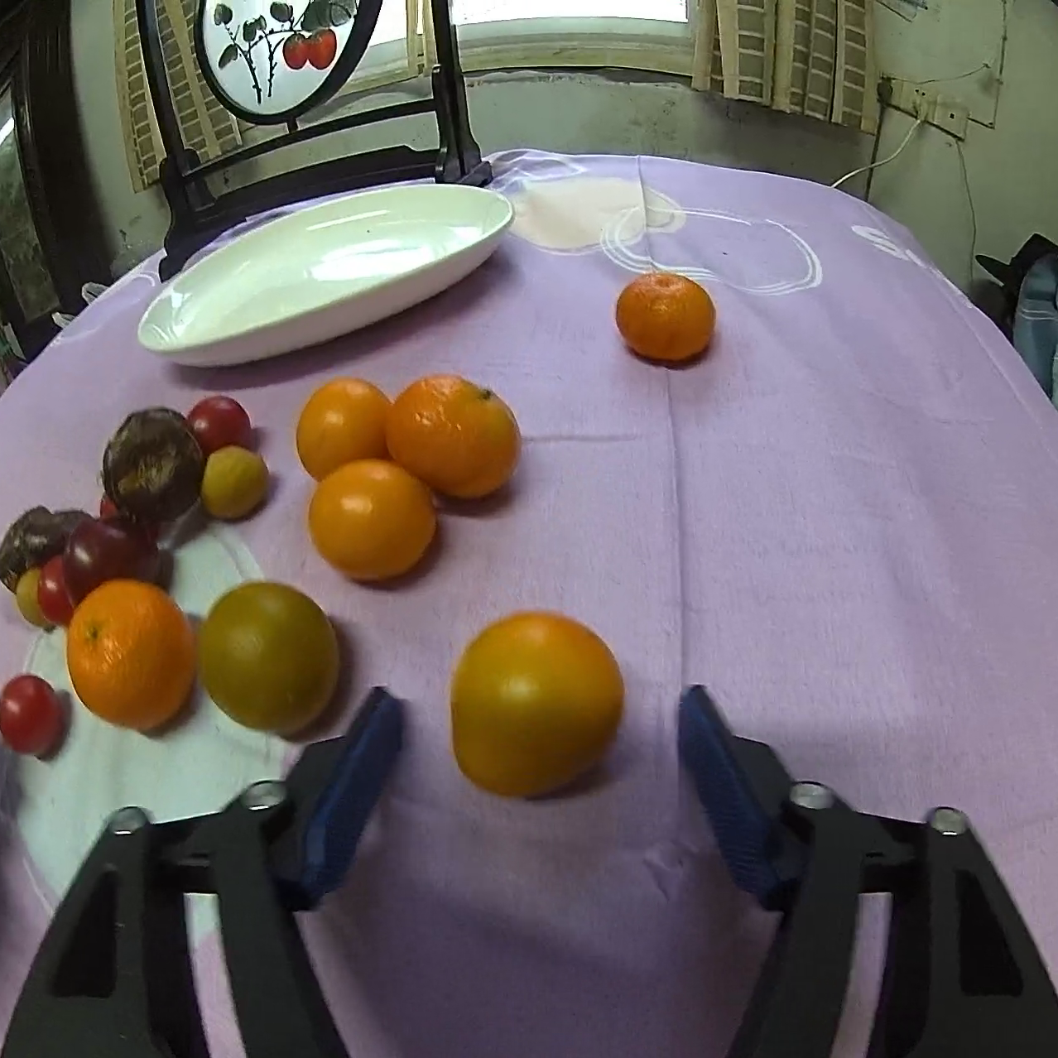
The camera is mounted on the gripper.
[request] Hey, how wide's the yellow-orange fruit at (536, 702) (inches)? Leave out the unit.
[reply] 1.4
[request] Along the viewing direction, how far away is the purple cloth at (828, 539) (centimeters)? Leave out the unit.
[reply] 14.5
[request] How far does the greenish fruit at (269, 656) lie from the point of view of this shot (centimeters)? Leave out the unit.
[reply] 10.2
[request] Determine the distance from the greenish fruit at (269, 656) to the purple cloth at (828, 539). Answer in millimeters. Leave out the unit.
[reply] 162
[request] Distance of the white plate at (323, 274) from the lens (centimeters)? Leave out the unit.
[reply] 28.6
